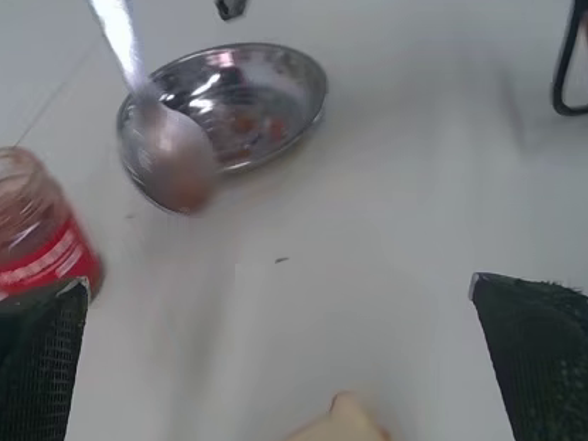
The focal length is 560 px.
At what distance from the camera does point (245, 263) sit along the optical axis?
30.0cm

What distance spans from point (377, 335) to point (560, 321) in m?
0.185

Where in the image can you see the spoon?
(166,155)

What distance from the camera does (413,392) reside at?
23.8 cm

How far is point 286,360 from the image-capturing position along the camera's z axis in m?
0.256

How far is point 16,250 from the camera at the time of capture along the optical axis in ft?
0.797

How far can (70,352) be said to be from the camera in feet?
0.290

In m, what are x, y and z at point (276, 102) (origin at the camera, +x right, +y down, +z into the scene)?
(-0.012, -0.079, 0.384)

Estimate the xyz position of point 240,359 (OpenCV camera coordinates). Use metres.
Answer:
(-0.026, 0.065, 0.259)

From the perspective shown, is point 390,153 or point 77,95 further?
point 77,95

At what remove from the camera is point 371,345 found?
0.257 m

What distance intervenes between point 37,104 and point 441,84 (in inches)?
12.43

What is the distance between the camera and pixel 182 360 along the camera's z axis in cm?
26.2

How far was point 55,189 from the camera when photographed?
0.857ft

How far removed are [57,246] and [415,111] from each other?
0.236m

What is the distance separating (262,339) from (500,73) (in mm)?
247

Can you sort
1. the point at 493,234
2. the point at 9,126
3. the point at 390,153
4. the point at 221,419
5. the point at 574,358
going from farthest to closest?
the point at 9,126 > the point at 390,153 > the point at 493,234 > the point at 221,419 > the point at 574,358

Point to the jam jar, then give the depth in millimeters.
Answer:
(16, 220), 240 millimeters

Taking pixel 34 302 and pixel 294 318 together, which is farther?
pixel 294 318
